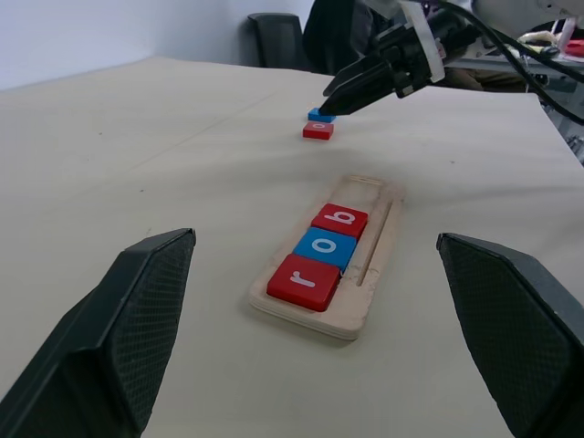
Depth to the tray near (x=350, y=307), please. Roughly is fine. Answer: 0.17 m or so.
Is pixel (x=549, y=320) nearer the camera than pixel (x=297, y=135) is? Yes or no? Answer: Yes.
Okay, pixel (x=340, y=234) versus pixel (x=152, y=177): which one's closer to the camera? Answer: Pixel (x=340, y=234) is the nearer one.
Work out how far pixel (x=152, y=177) is from the tray near (x=350, y=307). Roughly is fine. Answer: About 0.21 m.
Tell me how far into the scene pixel (x=158, y=308) sits, measured from the camera. Roughly is fine. Answer: That's 0.07 m.
What's the straight distance from pixel (x=549, y=320) over to pixel (x=158, y=308)? Roughly is fine. Answer: Looks like 0.07 m.
Report the depth value at pixel (x=485, y=325). Roughly is fine. Answer: It's 0.08 m away.
